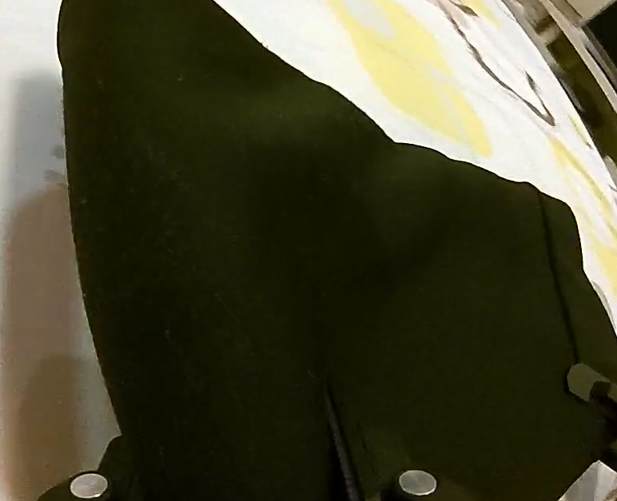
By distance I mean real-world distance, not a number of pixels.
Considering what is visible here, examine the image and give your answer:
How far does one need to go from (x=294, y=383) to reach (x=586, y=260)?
1.691ft

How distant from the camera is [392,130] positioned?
0.329 meters

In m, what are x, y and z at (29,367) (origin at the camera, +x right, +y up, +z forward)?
(-0.083, -0.035, 0.126)

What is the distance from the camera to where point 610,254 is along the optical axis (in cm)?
60.0

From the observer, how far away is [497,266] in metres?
0.228

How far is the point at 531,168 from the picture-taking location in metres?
0.504

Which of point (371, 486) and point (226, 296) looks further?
point (226, 296)

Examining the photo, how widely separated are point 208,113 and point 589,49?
226.0 cm

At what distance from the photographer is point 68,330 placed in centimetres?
14.0

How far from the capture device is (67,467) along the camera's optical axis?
119mm

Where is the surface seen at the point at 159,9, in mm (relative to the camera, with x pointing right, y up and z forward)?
(-46, 79, 139)

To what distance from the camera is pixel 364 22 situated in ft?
1.326

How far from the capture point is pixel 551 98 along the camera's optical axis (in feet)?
2.630

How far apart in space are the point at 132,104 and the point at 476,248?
169 millimetres

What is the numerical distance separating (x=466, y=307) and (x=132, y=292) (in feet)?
0.482

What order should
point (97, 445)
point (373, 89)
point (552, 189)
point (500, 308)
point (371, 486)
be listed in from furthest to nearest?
point (552, 189)
point (373, 89)
point (500, 308)
point (97, 445)
point (371, 486)

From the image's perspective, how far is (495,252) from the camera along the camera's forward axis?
23.2 cm

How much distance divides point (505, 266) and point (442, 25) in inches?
17.52

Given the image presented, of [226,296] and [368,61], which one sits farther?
[368,61]

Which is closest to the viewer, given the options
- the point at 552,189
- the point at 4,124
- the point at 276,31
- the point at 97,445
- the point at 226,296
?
the point at 226,296

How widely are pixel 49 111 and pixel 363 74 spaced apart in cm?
24.1

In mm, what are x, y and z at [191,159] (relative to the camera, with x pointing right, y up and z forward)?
(-29, 23, 118)
